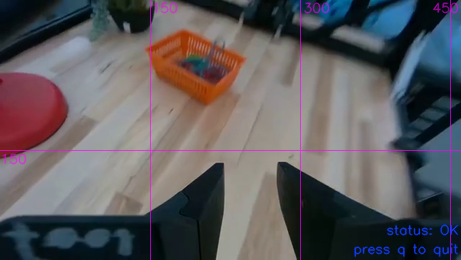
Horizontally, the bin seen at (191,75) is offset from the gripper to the left.
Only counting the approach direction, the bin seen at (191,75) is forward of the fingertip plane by 0.298 metres.
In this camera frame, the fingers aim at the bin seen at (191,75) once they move up.
